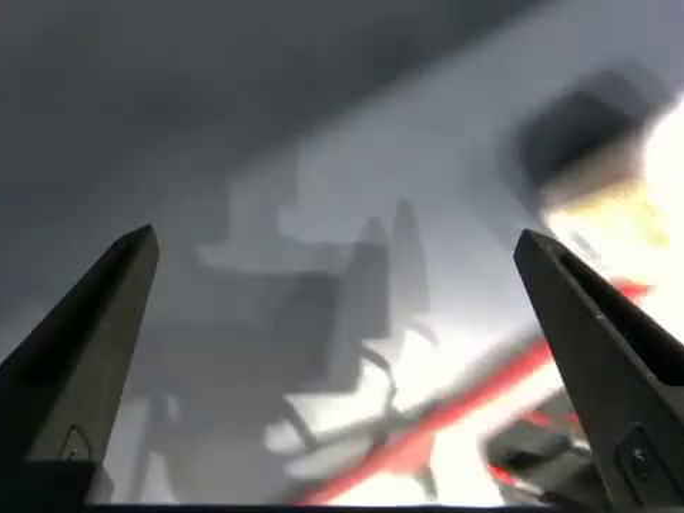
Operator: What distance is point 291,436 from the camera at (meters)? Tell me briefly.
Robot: Depth: 0.192 meters.
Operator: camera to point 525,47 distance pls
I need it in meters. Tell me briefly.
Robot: Roughly 0.241 meters from the viewpoint.
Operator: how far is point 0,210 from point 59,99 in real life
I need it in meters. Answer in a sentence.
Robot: I'd say 0.059 meters.
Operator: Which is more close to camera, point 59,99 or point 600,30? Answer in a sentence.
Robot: Point 59,99 is closest.
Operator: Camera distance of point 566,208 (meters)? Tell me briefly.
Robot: Roughly 0.208 meters.
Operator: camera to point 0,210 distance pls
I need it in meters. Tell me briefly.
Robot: Somewhere near 0.199 meters.
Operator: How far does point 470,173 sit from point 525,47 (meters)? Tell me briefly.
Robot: Roughly 0.074 meters in a straight line.
